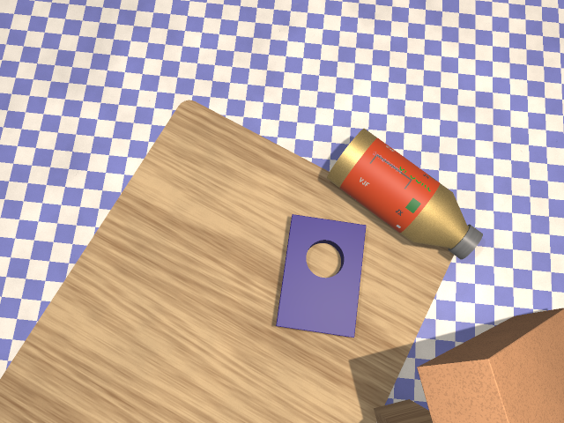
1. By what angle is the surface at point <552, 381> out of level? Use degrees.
45°
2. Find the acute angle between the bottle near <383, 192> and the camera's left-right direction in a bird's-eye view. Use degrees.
38°
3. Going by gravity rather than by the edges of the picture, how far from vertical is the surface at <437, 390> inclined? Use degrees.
45°
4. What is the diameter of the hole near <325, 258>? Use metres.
0.03 metres
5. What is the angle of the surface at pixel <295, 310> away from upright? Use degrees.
90°
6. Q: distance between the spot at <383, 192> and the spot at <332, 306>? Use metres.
0.11 metres
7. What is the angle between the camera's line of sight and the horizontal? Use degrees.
77°
